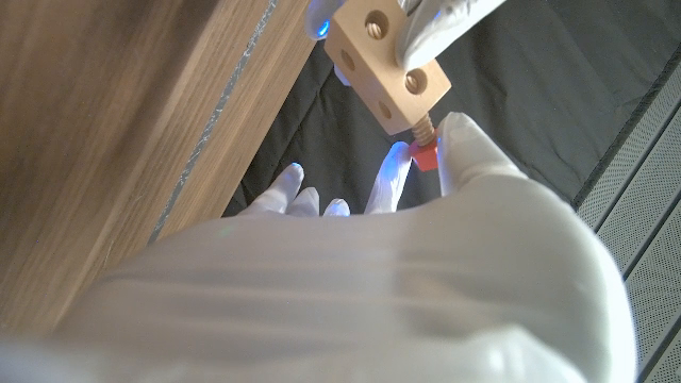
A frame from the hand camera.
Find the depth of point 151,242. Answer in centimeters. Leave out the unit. 29.1
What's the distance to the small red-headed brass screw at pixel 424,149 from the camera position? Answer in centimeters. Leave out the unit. 13.3
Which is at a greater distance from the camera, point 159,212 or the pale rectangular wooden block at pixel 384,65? point 159,212
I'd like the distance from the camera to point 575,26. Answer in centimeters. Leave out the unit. 59.3
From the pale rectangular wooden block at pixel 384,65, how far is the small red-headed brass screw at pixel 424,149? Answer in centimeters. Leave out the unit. 4.7
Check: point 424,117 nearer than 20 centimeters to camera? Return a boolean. true
